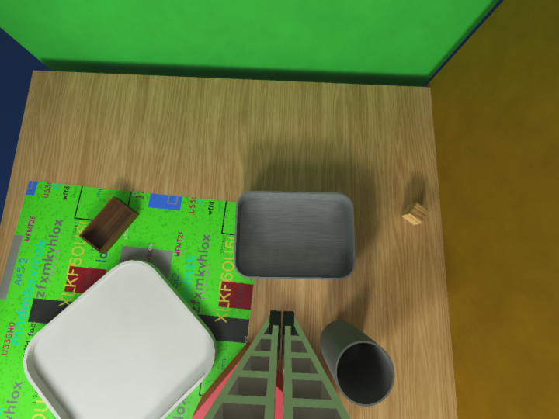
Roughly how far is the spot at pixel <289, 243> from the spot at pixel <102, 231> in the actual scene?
around 30.7 cm

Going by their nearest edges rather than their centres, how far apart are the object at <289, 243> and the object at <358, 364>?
around 6.5 cm

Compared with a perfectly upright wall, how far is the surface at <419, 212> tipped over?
around 90°

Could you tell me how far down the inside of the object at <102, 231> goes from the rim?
around 1.3 cm

